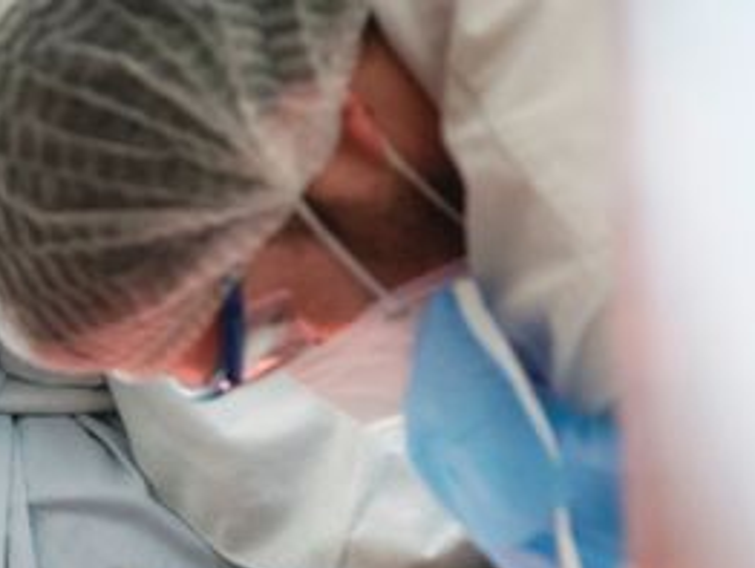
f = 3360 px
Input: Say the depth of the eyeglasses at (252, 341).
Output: 4.3 feet.
